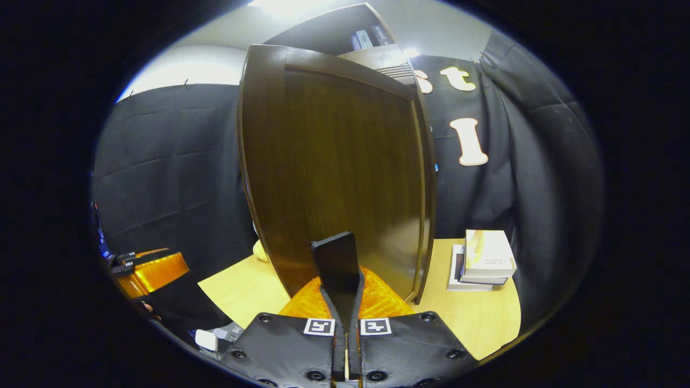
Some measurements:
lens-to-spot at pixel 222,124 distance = 89.3 centimetres
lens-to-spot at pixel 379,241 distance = 22.1 centimetres
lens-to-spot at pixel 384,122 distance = 20.0 centimetres
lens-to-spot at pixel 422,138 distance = 25.6 centimetres
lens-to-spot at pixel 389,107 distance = 20.2 centimetres
